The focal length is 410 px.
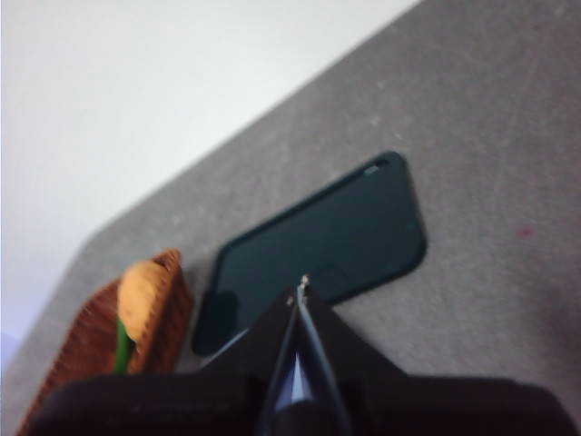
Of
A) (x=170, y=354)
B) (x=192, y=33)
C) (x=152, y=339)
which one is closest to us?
(x=152, y=339)

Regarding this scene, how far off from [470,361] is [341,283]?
129mm

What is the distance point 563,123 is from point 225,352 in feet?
1.121

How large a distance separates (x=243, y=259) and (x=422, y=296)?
244mm

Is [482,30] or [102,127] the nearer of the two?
[482,30]

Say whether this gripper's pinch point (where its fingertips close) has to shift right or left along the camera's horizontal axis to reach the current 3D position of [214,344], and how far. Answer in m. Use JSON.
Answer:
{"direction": "left", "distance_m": 0.086}

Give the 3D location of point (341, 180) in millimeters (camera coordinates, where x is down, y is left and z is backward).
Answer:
(-41, -50, -459)

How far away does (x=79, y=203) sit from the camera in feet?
3.264

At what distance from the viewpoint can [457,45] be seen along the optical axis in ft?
1.644

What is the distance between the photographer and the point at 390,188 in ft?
1.313

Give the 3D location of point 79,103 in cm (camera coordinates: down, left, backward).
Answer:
(-22.9, 43.9, -82.7)

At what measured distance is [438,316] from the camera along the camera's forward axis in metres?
0.287

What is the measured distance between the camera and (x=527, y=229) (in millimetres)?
286

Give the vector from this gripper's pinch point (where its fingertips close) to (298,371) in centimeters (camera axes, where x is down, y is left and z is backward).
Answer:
(2.8, 0.1, -3.0)

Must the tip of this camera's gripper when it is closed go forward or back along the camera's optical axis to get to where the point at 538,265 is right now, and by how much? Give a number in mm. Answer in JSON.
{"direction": "forward", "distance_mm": 142}

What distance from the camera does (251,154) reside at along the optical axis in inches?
27.94

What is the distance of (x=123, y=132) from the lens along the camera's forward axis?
2.837 feet

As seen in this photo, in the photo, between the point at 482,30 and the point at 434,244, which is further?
the point at 482,30

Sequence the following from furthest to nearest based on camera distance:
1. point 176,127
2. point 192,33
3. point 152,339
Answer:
1. point 176,127
2. point 192,33
3. point 152,339

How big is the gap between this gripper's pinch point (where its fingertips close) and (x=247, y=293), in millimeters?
326

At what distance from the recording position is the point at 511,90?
387mm

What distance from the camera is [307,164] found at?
0.551 m

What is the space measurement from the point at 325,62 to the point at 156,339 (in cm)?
56.4

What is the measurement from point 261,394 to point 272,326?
2.4cm

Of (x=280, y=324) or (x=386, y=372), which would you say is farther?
(x=280, y=324)

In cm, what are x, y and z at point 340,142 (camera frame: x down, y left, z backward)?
(-9.7, -5.6, -53.3)

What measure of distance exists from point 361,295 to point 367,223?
76 millimetres
